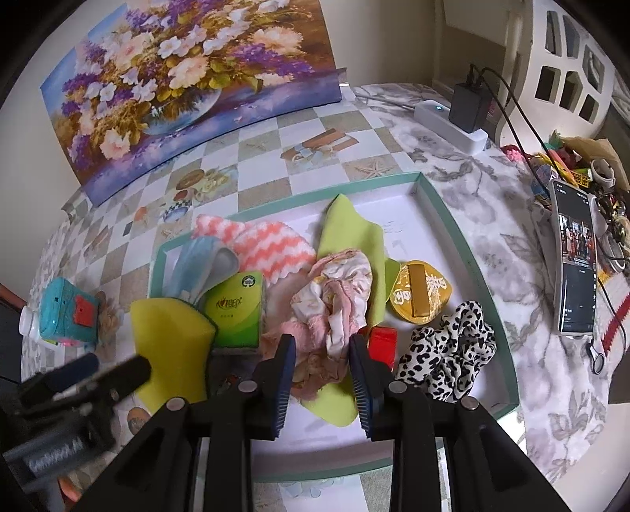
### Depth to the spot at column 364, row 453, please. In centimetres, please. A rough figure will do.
15

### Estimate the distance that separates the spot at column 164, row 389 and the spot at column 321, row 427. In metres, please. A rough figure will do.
0.12

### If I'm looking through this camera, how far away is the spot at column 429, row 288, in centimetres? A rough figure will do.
18

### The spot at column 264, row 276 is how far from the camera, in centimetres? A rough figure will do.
19

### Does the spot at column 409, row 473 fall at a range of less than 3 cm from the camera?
No.

